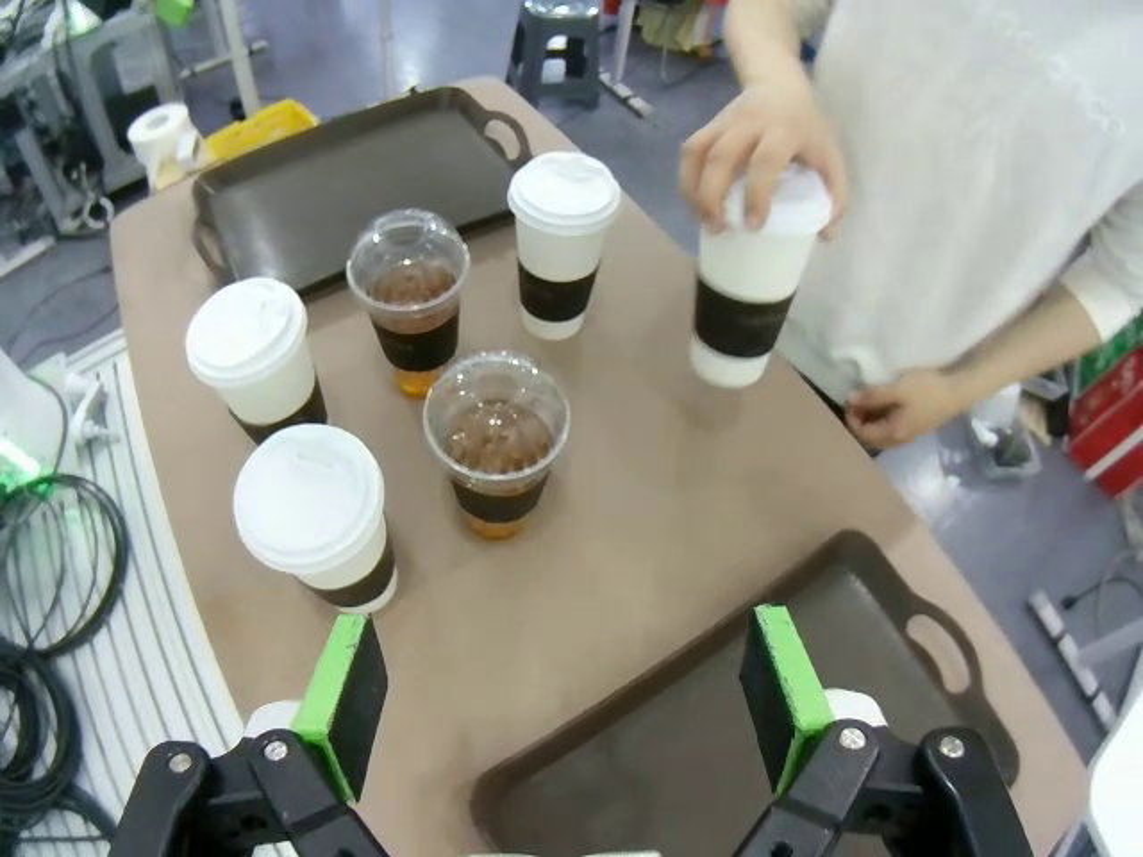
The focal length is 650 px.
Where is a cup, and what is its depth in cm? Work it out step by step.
Position in the image: (497, 418)
Edges: (445, 469), (568, 407)
Size in the image = sqrt((568 - 445)^2 + (469 - 407)^2) = 138 px
True size: about 8.4 cm
Distance = focal length * true size / size in the image = 650 * 8.4 / 138 = 39.6 cm
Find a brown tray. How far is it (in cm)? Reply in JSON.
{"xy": [656, 772], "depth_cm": 43.1}
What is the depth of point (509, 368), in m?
0.388
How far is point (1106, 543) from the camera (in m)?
1.663
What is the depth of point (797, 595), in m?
0.506
